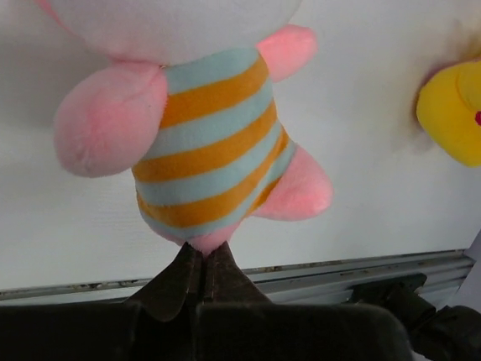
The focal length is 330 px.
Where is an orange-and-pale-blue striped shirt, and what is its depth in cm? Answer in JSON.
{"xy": [220, 154], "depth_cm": 11.1}
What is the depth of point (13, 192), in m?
0.199
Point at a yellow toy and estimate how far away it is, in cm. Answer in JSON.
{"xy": [452, 100], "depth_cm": 31.6}
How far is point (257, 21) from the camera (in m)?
0.103
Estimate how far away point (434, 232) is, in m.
0.530
